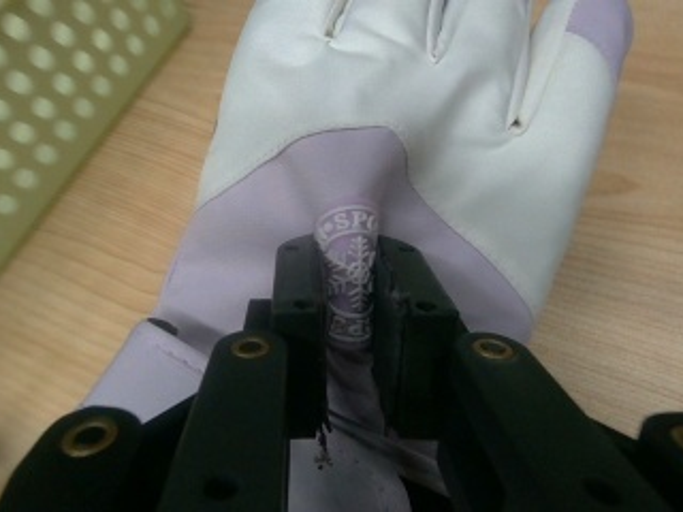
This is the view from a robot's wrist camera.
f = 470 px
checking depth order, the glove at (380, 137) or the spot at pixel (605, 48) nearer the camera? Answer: the glove at (380, 137)
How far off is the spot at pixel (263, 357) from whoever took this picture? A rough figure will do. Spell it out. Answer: seven centimetres
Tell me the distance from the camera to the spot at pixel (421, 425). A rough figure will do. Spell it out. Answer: eight centimetres
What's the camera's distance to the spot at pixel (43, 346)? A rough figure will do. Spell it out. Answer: nineteen centimetres
